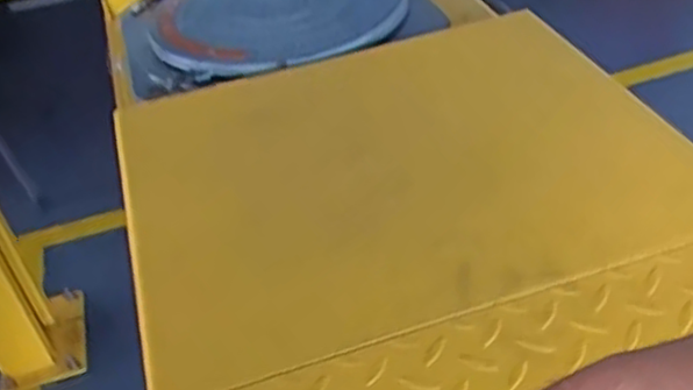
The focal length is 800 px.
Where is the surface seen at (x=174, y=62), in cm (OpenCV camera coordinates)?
(-20.1, -15.6, 96.7)

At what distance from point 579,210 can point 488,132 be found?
0.132 metres

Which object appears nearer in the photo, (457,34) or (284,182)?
(284,182)

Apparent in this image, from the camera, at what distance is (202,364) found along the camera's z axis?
72.4 cm

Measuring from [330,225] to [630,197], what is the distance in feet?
1.000

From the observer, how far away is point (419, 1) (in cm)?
108.1

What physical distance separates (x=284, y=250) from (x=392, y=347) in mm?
222

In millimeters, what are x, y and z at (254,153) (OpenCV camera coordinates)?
(-83, -37, 732)

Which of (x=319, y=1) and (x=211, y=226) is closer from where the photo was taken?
(x=211, y=226)

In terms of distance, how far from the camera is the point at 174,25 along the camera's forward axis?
3.628 feet

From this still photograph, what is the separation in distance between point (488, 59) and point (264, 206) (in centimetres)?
34.4

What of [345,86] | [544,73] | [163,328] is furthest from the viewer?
[544,73]

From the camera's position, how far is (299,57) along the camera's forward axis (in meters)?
0.971

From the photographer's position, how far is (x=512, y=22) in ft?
3.237

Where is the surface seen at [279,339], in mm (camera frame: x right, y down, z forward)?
(-62, 134, 746)

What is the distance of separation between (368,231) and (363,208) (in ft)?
0.072

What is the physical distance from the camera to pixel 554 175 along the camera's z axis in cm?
84.0

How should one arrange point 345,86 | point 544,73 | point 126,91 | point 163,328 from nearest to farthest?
point 163,328
point 345,86
point 544,73
point 126,91

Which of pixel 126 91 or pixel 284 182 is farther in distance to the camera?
pixel 126 91

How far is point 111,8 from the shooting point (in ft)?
4.239

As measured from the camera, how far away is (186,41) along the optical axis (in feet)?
3.498

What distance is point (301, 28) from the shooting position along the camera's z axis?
1039 mm

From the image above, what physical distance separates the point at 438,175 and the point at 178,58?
358 mm
